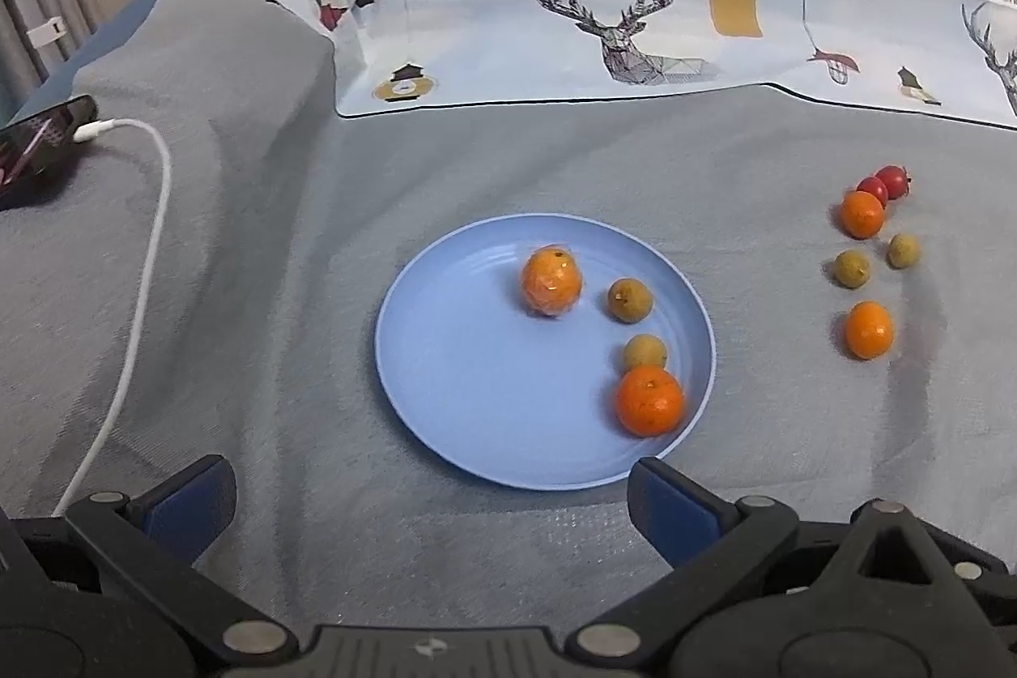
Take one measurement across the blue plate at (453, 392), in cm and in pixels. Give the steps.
Actual span ≈ 19.5 cm
Edges: (373, 352), (715, 352)
Span in pixels = 715 − 373 = 342 px
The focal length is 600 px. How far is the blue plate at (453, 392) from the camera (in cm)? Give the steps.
Depth = focal length × actual span / span in pixels = 600 × 19.5 / 342 = 34.2 cm
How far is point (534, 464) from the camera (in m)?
0.305
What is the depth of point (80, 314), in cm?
22.3
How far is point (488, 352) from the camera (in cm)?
35.3
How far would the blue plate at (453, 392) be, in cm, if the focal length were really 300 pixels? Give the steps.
Depth = focal length × actual span / span in pixels = 300 × 19.5 / 342 = 17.1 cm
